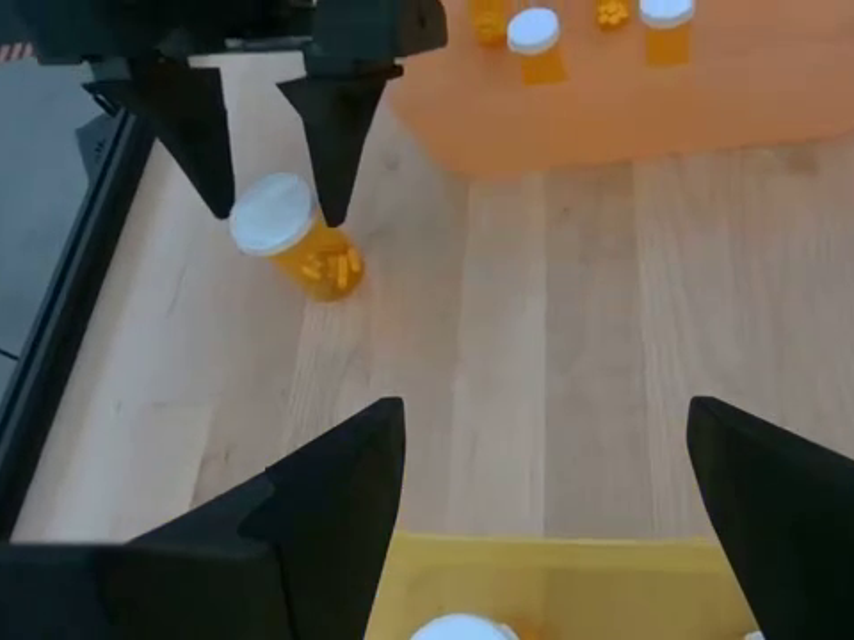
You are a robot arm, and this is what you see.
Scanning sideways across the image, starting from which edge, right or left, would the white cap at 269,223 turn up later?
right
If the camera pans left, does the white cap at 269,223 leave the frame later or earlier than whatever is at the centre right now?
later
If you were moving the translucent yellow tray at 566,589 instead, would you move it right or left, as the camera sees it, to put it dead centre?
left
